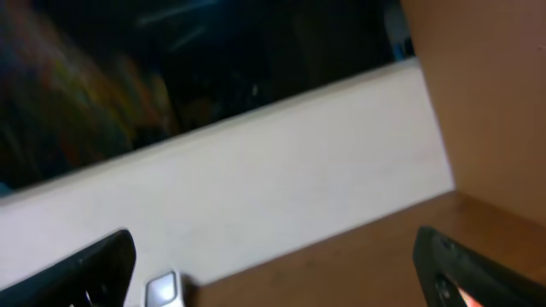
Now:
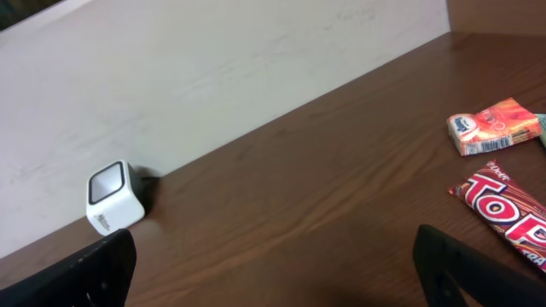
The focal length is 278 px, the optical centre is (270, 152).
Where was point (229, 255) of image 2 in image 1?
out of view
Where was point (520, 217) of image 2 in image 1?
out of view
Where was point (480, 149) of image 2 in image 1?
out of view
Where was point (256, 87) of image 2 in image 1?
[292, 219]
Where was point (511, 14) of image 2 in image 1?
[499, 195]
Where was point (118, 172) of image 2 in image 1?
[171, 282]
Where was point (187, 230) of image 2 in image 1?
out of view
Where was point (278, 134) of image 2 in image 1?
[307, 264]
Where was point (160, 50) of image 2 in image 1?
[223, 186]
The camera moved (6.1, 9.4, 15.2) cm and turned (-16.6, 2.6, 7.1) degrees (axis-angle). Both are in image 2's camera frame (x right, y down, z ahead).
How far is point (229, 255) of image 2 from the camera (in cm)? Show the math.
In image 1: out of view, so can't triangulate
Depth by eye ≈ 34.4 cm
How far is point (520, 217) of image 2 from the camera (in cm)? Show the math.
In image 1: out of view, so can't triangulate
Depth by eye ≈ 22.1 cm
